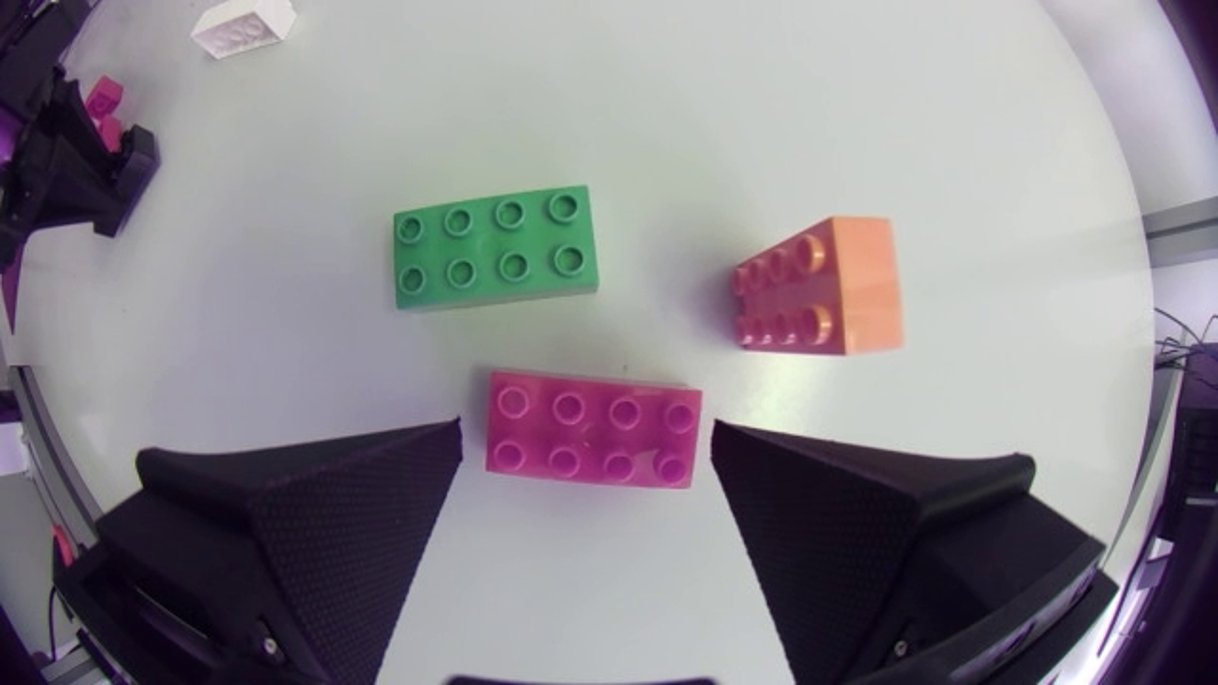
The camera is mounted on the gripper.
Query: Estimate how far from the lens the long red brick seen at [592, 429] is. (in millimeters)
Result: About 123 mm from the camera.
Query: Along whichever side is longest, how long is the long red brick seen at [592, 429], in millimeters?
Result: 62 mm or so.
